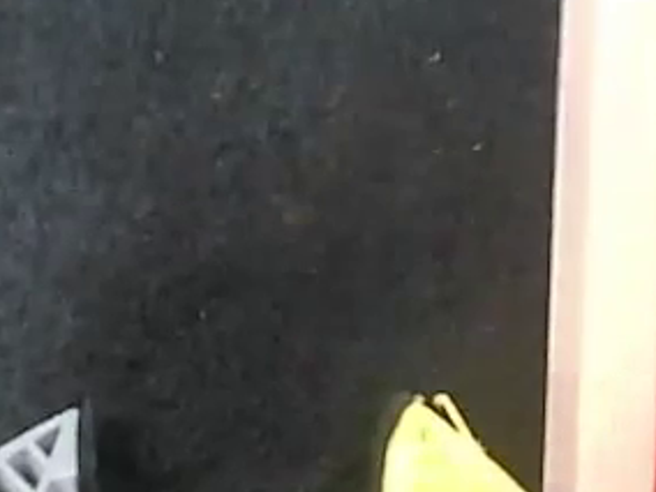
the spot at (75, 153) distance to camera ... 11.3 cm
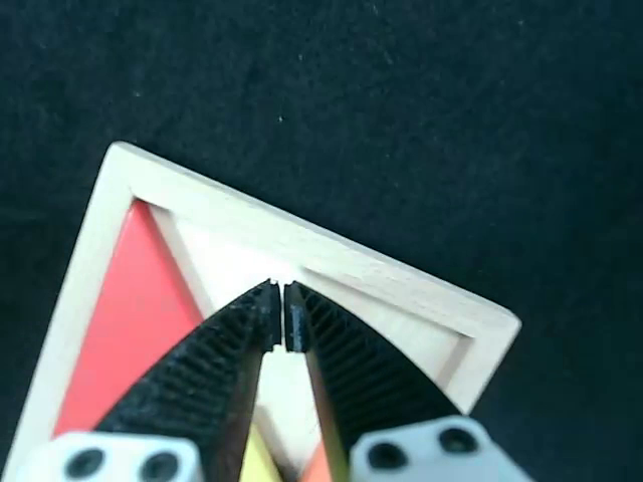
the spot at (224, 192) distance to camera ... 12.8 cm
